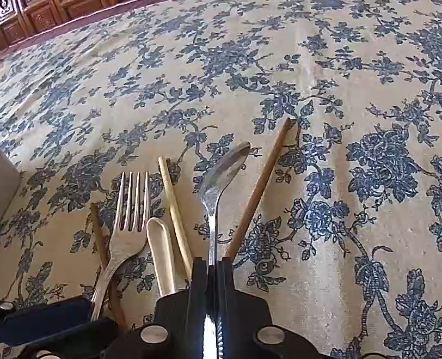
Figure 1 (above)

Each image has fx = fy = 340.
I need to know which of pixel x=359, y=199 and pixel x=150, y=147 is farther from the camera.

As for pixel x=359, y=199 and pixel x=150, y=147, the farther away is pixel x=150, y=147.

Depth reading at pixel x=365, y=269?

Pixel x=365, y=269 sits 158 mm from the camera.

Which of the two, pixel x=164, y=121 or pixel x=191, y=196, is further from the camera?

Looking at pixel x=164, y=121 and pixel x=191, y=196, the one further back is pixel x=164, y=121.

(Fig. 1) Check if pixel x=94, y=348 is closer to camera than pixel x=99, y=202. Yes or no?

Yes

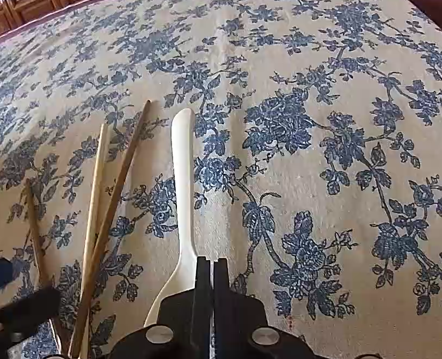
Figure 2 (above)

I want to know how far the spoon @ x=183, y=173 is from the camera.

The range from the camera to the spoon @ x=183, y=173 is 178 mm.

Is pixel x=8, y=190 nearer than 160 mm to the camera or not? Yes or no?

No

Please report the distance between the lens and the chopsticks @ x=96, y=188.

The depth of the chopsticks @ x=96, y=188 is 221 mm.

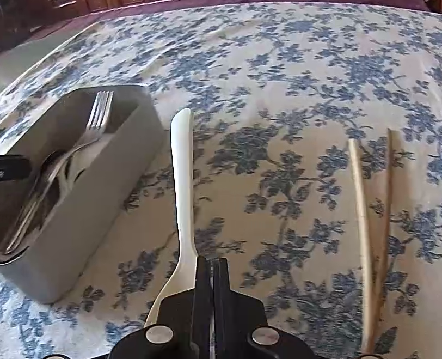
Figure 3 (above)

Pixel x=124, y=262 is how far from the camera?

From the viewpoint of this photo, pixel x=124, y=262 is 230 mm away.

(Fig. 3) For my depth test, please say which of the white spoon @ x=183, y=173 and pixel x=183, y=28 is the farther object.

Ranking the white spoon @ x=183, y=173 and pixel x=183, y=28 by depth, the farther comes out as pixel x=183, y=28.

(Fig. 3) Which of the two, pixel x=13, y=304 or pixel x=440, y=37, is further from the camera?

Comparing how far pixel x=13, y=304 and pixel x=440, y=37 are from the camera, the farther is pixel x=440, y=37.

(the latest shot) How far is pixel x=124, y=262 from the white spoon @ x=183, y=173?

Measured point to point, pixel x=124, y=262 and the white spoon @ x=183, y=173 are 99 mm apart.

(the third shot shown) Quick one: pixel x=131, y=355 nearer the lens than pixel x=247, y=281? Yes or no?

Yes

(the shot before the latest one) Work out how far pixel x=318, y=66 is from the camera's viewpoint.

In camera coordinates, pixel x=318, y=66 has a depth of 267 mm.

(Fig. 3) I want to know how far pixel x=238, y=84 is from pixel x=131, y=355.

The segment joining pixel x=238, y=84 and pixel x=131, y=355 has a length of 347 mm.

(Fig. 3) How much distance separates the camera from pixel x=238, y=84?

Pixel x=238, y=84 has a depth from the camera of 377 mm.

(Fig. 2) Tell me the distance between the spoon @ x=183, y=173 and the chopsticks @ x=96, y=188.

The distance of the spoon @ x=183, y=173 from the chopsticks @ x=96, y=188 is about 79 mm.

